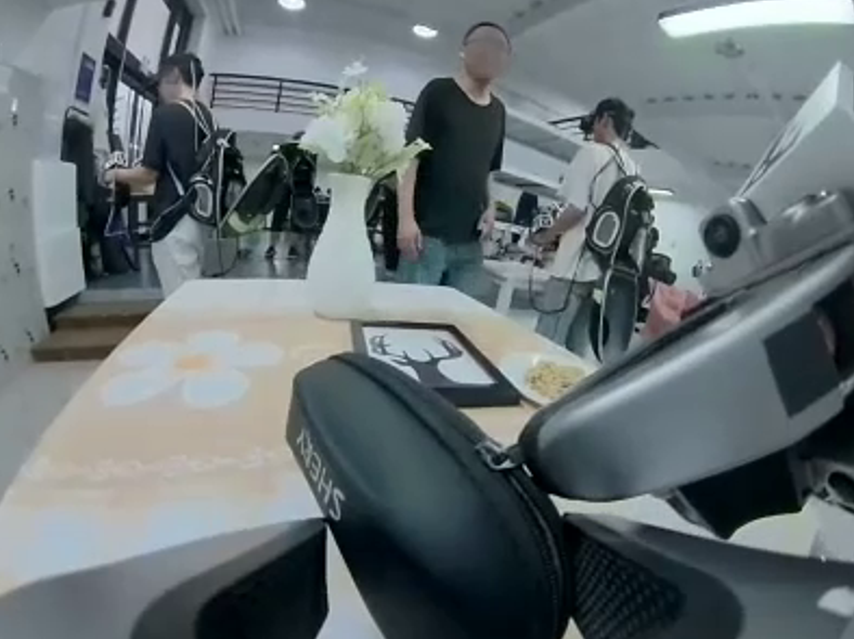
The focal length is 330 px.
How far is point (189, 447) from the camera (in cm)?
18.5
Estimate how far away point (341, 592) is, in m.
0.130
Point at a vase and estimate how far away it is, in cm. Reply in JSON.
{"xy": [341, 278], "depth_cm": 43.7}
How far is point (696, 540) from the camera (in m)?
0.066
